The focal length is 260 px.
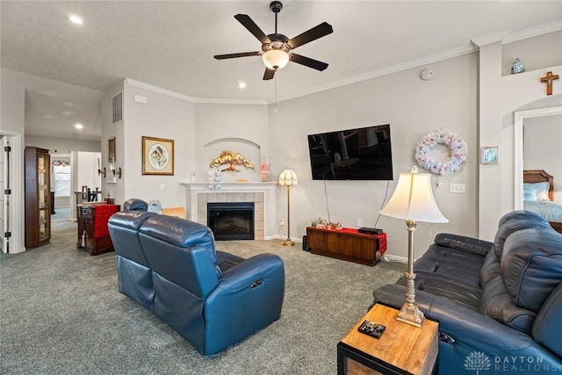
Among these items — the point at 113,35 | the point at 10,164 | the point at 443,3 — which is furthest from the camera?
the point at 10,164

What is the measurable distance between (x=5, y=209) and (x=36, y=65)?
8.21 ft

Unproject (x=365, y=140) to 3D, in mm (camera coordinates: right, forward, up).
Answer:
(1344, 4094, 738)

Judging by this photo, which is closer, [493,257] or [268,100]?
[493,257]

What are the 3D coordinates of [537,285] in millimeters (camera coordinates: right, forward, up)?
(1116, 1122, -427)

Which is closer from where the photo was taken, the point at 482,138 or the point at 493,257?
the point at 493,257

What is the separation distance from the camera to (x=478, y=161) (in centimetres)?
336

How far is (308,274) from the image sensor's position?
344 centimetres

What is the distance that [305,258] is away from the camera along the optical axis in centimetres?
412

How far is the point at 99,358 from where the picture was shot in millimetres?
1830

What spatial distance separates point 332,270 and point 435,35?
128 inches

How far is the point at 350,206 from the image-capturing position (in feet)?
14.8

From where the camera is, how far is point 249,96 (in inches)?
209

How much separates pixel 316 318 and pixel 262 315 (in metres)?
0.56

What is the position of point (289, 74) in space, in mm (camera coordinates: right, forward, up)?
(138, 4262, 1870)

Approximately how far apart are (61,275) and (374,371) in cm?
408

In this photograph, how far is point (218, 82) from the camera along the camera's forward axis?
4621 millimetres

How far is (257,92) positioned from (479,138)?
3709mm

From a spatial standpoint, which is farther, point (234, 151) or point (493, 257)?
point (234, 151)

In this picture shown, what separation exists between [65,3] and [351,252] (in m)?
4.52

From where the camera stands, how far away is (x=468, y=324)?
3.92ft

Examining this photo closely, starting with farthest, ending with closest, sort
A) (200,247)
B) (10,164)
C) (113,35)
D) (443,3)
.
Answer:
(10,164)
(113,35)
(443,3)
(200,247)

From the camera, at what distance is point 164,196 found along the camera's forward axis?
16.6ft
